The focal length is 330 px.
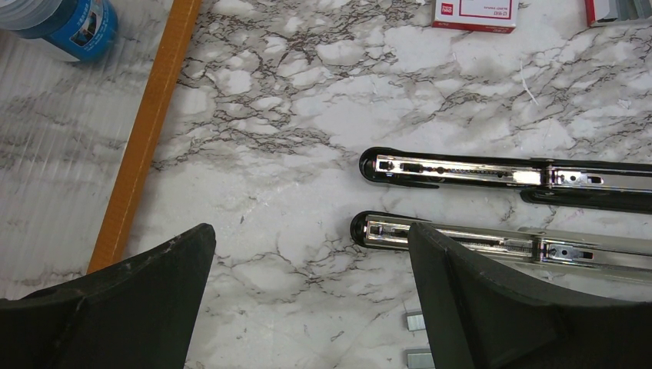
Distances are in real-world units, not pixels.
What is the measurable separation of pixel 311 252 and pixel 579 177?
0.695 feet

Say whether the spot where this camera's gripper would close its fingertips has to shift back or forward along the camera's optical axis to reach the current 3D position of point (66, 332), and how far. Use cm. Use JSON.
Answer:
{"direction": "back", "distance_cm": 8.7}

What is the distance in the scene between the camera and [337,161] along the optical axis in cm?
27.7

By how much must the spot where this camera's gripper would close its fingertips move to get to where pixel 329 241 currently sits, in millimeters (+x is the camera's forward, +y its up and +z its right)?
(123, -24, 8)

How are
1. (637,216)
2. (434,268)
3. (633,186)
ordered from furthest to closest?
(637,216) > (633,186) > (434,268)

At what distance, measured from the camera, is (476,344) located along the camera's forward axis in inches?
3.39

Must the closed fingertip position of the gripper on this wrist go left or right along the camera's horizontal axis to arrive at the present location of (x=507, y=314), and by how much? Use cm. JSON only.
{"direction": "right", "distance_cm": 4.6}

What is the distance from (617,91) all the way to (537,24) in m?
0.088

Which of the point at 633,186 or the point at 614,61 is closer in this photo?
the point at 633,186

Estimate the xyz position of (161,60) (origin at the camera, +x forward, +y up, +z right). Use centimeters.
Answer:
(26.1, 10.1, -13.3)

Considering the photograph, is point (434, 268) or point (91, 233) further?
point (91, 233)

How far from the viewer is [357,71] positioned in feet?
0.925

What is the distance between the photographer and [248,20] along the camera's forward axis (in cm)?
28.6

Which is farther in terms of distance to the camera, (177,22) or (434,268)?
(177,22)

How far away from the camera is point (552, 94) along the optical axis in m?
0.278

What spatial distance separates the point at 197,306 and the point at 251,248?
0.476 ft

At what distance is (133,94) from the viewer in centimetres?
28.1

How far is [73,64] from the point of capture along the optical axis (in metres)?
0.283

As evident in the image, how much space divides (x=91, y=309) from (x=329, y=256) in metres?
0.211

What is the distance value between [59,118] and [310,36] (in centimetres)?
22.5

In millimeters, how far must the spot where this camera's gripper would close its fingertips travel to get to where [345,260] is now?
130

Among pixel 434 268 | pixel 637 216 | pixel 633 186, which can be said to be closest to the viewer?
pixel 434 268

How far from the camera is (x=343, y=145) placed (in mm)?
278

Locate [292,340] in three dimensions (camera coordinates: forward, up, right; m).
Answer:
(0.267, -0.123, -0.029)

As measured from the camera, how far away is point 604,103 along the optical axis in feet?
0.909

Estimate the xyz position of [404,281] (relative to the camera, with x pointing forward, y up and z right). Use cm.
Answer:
(26.9, -7.6, 6.1)

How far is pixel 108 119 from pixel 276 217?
166mm
